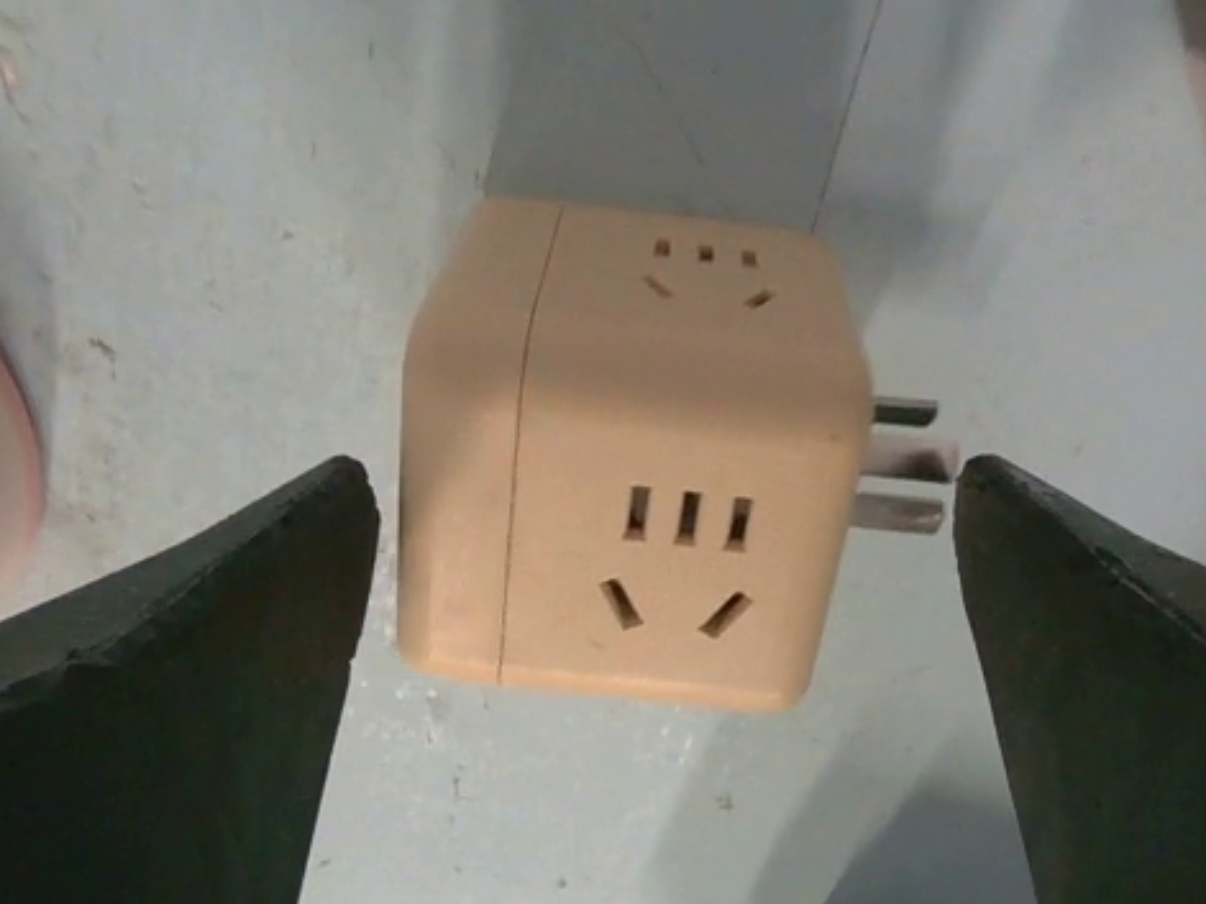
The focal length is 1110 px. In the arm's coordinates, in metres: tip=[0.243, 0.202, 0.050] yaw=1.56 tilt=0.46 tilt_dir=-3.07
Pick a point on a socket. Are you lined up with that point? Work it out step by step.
Socket: at (636, 439)
Going straight down, the gripper lands at: (659, 482)
Error right in the picture: about -0.001 m
Error up in the picture: about 0.016 m
Picture right, in the arm's axes = (cos(yaw), sin(yaw)) = (cos(1.56), sin(1.56)) = (0.011, 1.000)
Picture up, in the arm's axes = (-sin(yaw), cos(yaw)) = (-1.000, 0.011)
Move = error right * picture right + error up * picture up = -0.001 * (0.011, 1.000) + 0.016 * (-1.000, 0.011) = (-0.016, -0.001) m
New position = tip + move = (0.243, 0.202) + (-0.016, -0.001) = (0.227, 0.201) m
Distance to move = sqrt((-0.016)^2 + (-0.001)^2) = 0.016 m
Lined up (within 0.02 m)? 0.016 < 0.02, so yes
